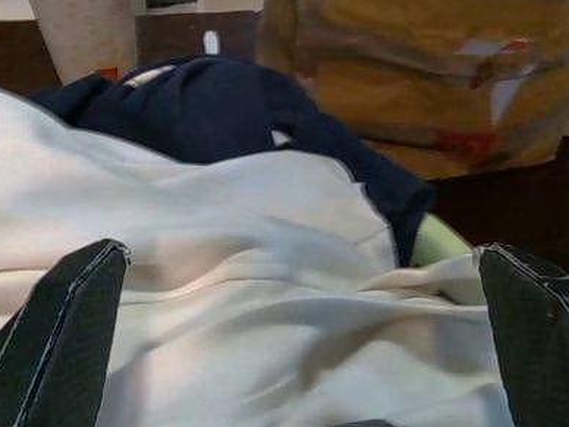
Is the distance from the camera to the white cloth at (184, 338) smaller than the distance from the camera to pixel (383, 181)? yep
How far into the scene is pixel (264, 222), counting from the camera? Maybe 15.8 centimetres.
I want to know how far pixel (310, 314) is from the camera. Approximately 12.6 centimetres.
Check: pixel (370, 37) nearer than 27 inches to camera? yep
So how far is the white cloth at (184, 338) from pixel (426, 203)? Straight line: 16.9 centimetres.
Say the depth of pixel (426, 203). The depth is 26.3 centimetres.
